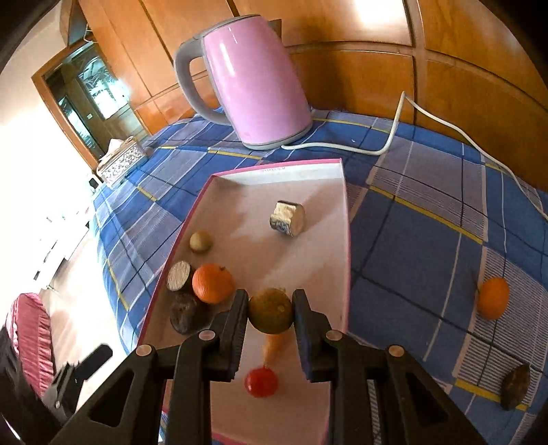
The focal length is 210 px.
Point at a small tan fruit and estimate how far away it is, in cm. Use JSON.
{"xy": [200, 241], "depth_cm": 22.9}
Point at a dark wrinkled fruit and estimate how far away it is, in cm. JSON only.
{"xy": [189, 314], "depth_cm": 17.4}
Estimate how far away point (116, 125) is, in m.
2.90
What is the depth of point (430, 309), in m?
0.14
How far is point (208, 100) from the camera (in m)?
0.61
